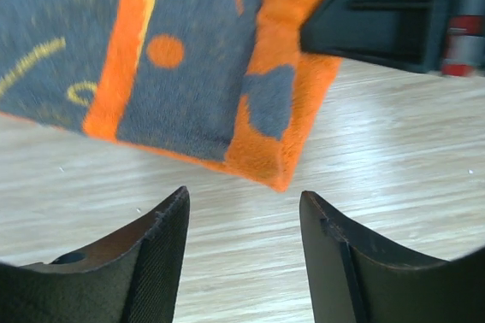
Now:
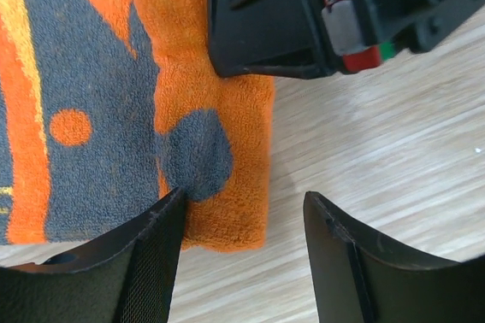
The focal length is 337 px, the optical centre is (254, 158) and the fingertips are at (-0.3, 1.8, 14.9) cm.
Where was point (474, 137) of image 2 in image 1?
[471, 161]
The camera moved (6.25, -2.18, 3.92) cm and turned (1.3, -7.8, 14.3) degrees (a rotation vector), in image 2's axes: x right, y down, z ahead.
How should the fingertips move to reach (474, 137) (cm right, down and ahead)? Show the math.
Match in image 1: (471, 161)
Lens distortion: small
With the camera's turn undone = (471, 161) rotated by (-1.3, 7.8, -14.3) degrees = (536, 104)
Shift in x = 536 − 474 = 62 px
Pixels from centre = 536 − 254 = 282 px
Depth = (focal length × move right − pixels from centre × move ahead) ÷ shift = (337 × 6.25 − 282 × 3.92) ÷ 62 = (2106.25 − 1105.44) ÷ 62 = 1000.81 ÷ 62 = 16.1 cm
Right of the camera = (x − centre x) × depth ÷ focal length = (474 − 254) × 16.1 ÷ 337 = 10.5 cm
Down from the camera = (y − centre y) × depth ÷ focal length = (137 − 158) × 16.1 ÷ 337 = -1.0 cm
Offset = (right, down, depth) − fingertips = (10.5, -1.0, 16.1) − (-0.3, 1.8, 14.9) = (10.8, -2.8, 1.2) cm
Between the fingers? no
